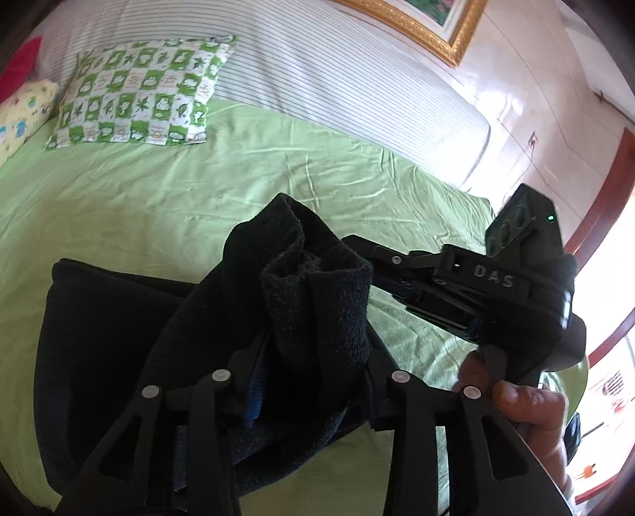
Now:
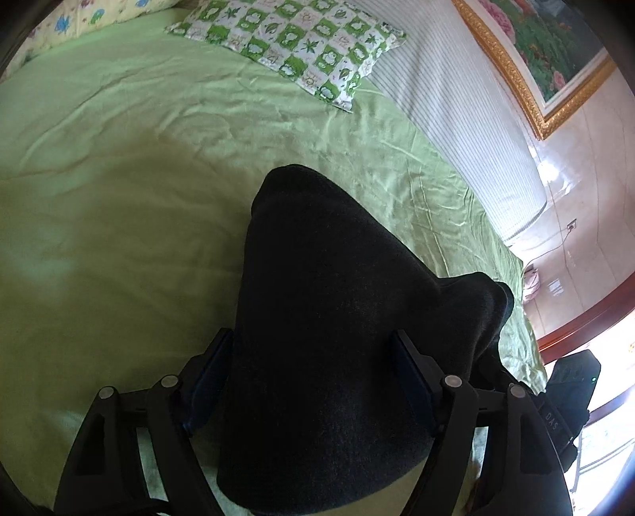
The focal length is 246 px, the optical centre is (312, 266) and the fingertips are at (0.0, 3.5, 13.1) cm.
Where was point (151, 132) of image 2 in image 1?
[23, 262]
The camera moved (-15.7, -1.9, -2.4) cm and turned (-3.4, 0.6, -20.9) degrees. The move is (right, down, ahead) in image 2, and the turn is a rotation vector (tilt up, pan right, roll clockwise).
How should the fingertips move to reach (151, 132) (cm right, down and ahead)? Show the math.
Match in image 1: (23, 262)
Lens distortion: too large to triangulate
Depth ≈ 12.8 cm
Right of the camera ≈ -11.5 cm
Down from the camera ≈ -9.6 cm
Offset = (right, down, depth) - fingertips = (-11.5, -9.6, 12.8) - (0.0, 3.5, 13.1) = (-11.5, -13.1, -0.3) cm
Is that point where the fingertips would close? no
